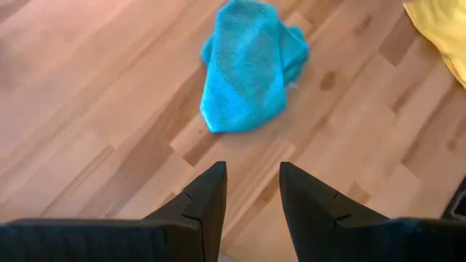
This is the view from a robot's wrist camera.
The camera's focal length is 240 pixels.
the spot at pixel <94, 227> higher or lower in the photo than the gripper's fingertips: Lower
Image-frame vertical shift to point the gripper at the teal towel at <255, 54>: Up
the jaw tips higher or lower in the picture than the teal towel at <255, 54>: Lower
